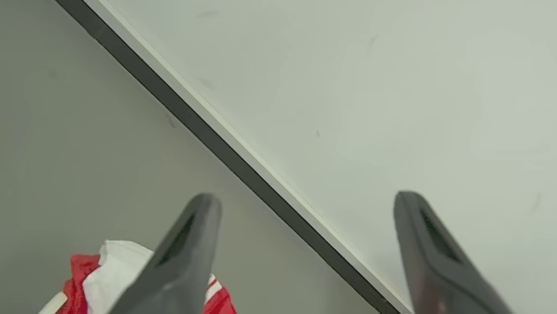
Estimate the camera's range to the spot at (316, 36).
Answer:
0.699m.
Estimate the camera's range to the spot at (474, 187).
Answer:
0.779m.
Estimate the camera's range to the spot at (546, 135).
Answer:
0.699m.
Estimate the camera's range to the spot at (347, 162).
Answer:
0.812m.
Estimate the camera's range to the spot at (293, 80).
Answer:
0.747m.
